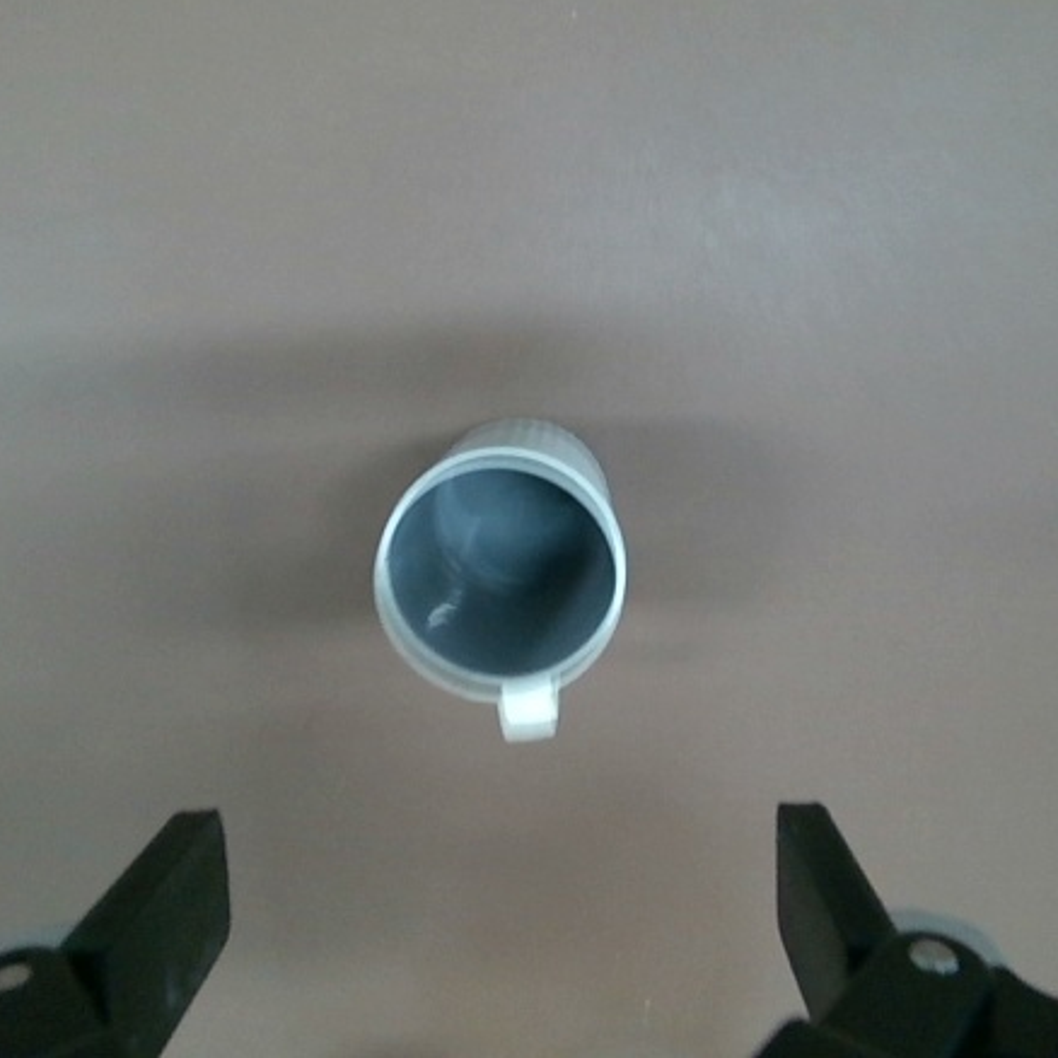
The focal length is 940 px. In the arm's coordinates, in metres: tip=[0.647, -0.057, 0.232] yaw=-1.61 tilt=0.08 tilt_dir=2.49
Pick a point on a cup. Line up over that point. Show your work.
Cup: at (501, 573)
Spot straight below the gripper: (557, 523)
Gap right in the picture: about -0.024 m
Gap up in the picture: about -0.022 m
Picture right, in the arm's axes = (cos(yaw), sin(yaw)) = (cos(-1.61), sin(-1.61)) = (-0.039, -0.999)
Picture up, in the arm's axes = (-sin(yaw), cos(yaw)) = (0.999, -0.039)
Move = gap right * picture right + gap up * picture up = -0.024 * (-0.039, -0.999) + (-0.022) * (0.999, -0.039) = (-0.021, 0.025) m
Target = tip + move = (0.647, -0.057) + (-0.021, 0.025) = (0.626, -0.032) m
Distance to move = sqrt((-0.021)^2 + 0.025^2) = 0.033 m
Lined up already (within 0.02 m)? 0.033 >= 0.02, so no
